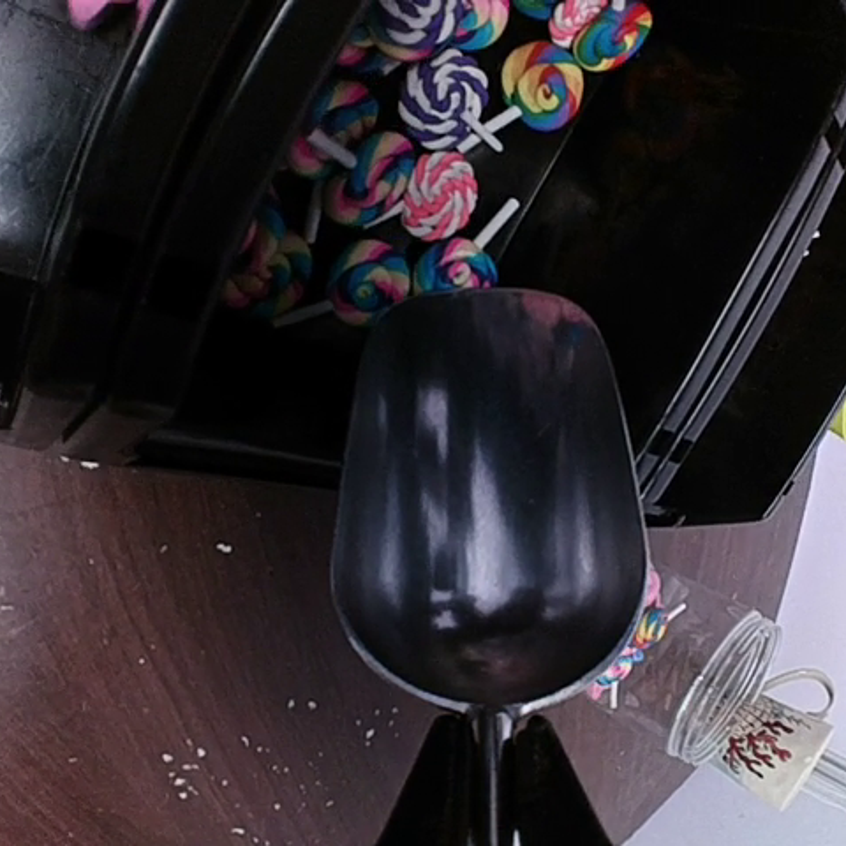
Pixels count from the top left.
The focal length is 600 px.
[request] After turning the picture upside down, would the swirl lollipop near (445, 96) end up nearer the top edge than the patterned mug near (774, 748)?
[reply] No
[request] If a text caption were centered exactly between the swirl lollipop and the patterned mug, on which side of the caption would the patterned mug be: left or right?
[reply] Right
[request] If this image were rotated a full 360 degrees, on which side of the patterned mug would the swirl lollipop be, left or right?
[reply] Left
[request] If the two objects were actually the same size, which would look bigger in the image, the swirl lollipop or the patterned mug?
[reply] The swirl lollipop
[request] Going from the bottom of the image toward the top, which do you get to later: the swirl lollipop or the patterned mug?
[reply] The swirl lollipop
[request] Were both items moved onto the same ray from the camera without changing their distances, which would be the occluded one, the swirl lollipop or the patterned mug?
[reply] The patterned mug
